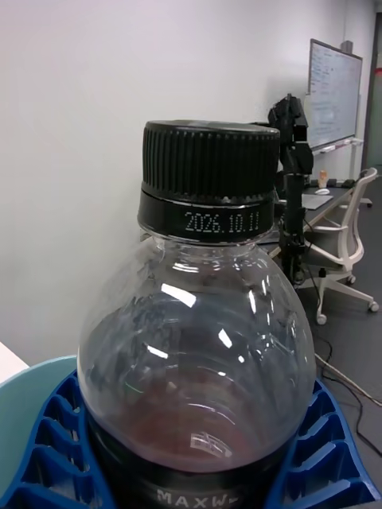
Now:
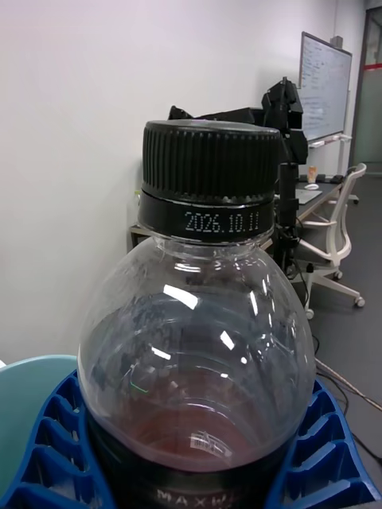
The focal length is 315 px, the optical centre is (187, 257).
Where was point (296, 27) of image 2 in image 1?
[304, 33]
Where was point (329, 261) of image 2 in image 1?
[341, 265]
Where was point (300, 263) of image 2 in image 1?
[311, 268]
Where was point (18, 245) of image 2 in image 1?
[36, 253]
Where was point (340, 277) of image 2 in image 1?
[353, 282]
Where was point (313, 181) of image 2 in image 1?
[324, 186]
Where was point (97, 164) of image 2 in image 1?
[111, 173]
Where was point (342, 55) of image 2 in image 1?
[352, 59]
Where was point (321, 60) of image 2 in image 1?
[330, 65]
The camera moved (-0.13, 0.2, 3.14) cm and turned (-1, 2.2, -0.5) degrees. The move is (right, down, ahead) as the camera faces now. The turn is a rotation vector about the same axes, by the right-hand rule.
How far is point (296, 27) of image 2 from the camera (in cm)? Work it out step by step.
Same point in image 1: (304, 33)
Lens distortion: too large to triangulate
Depth ≈ 303.6 cm
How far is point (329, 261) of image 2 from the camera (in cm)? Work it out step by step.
Same point in image 1: (341, 265)
Lens distortion: small
Corrected for the turn = (341, 265) rotated by (1, -2.2, 0.5) degrees = (326, 261)
Disparity in x = 326 − 329 = -3 px, too small to triangulate
Depth ≈ 195.5 cm
